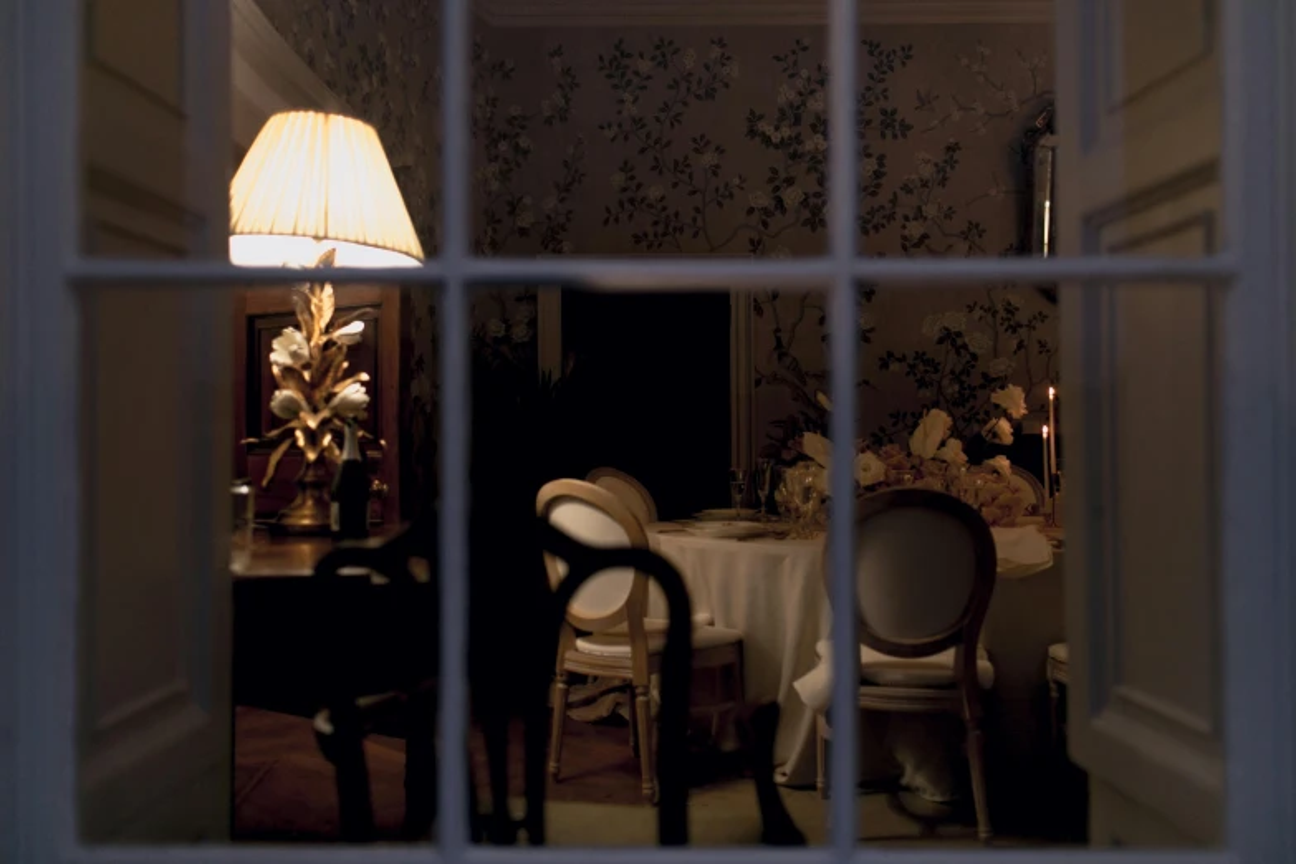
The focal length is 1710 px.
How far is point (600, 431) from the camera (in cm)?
678.3
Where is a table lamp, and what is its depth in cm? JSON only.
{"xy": [316, 227], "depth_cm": 345.5}
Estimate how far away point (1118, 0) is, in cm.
263.6
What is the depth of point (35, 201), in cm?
228.4
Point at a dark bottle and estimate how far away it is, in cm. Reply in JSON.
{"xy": [350, 492], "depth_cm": 354.7}
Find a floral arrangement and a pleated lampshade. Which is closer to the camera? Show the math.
Floral arrangement: at (934, 460), depth ~ 486.3 cm
Pleated lampshade: at (318, 197), depth ~ 347.8 cm
Comparison: 347.8 < 486.3
Closer to the camera: pleated lampshade
